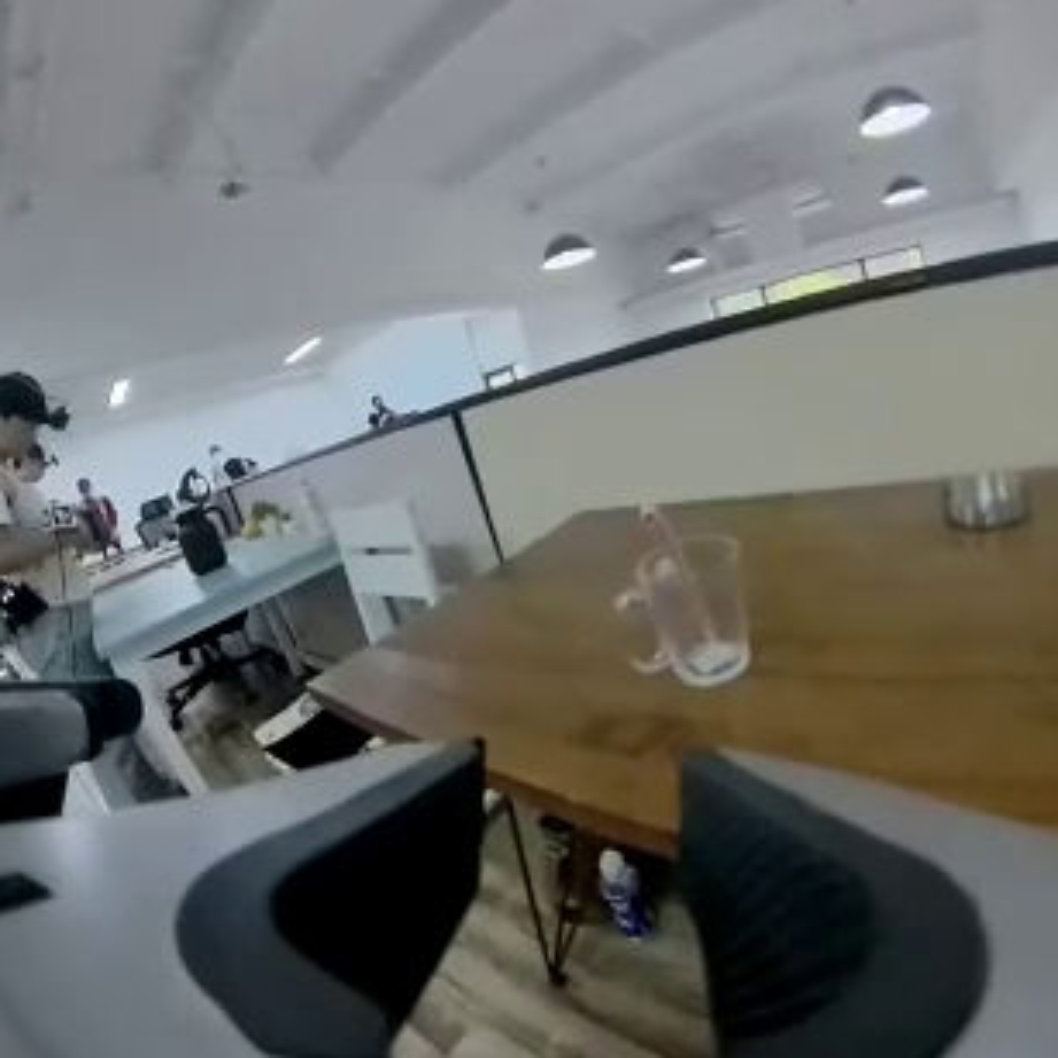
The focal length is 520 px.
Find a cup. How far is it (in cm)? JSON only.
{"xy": [690, 597], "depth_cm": 36.0}
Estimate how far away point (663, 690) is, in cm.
39.7
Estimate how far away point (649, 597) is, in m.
0.375
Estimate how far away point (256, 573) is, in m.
1.291
